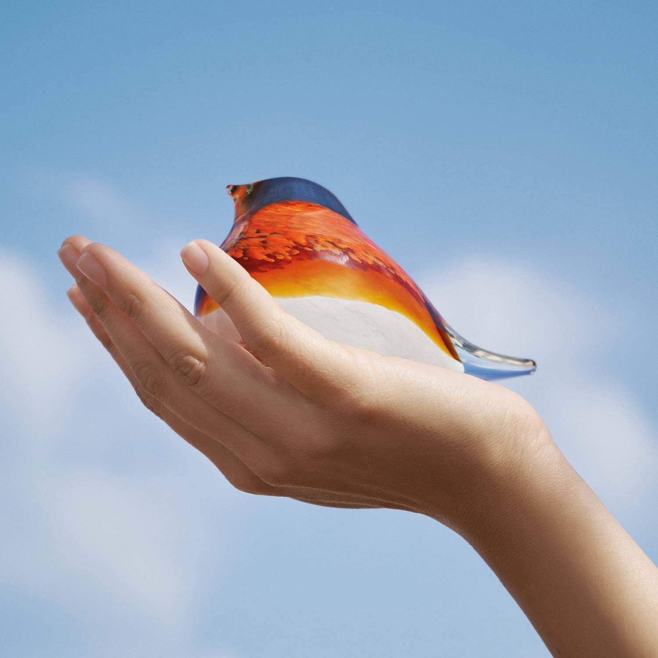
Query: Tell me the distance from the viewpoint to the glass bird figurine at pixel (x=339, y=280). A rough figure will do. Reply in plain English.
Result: The glass bird figurine at pixel (x=339, y=280) is at a depth of 38 cm.
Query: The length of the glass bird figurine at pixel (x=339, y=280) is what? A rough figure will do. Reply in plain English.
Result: In the real world, the longest dimension of the glass bird figurine at pixel (x=339, y=280) is about 12 cm.
